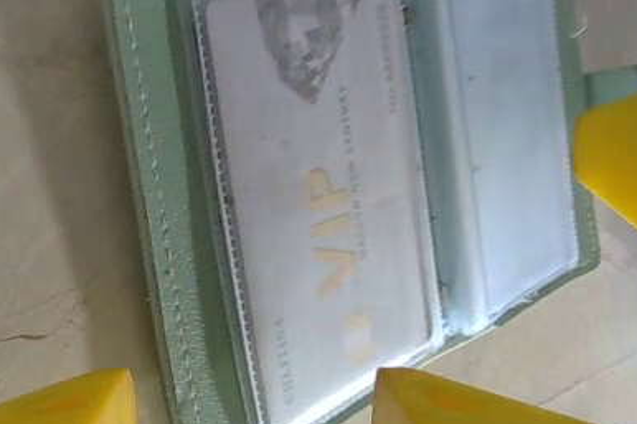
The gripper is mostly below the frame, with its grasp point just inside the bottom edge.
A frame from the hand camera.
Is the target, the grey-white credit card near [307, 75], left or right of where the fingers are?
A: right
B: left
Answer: A
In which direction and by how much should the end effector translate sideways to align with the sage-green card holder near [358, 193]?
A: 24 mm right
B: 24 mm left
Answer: A
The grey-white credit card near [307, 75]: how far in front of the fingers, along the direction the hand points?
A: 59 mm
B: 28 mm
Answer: A
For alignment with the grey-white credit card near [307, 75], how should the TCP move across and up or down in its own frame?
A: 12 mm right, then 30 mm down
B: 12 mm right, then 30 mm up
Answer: B
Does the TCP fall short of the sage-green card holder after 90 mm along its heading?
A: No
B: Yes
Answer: A
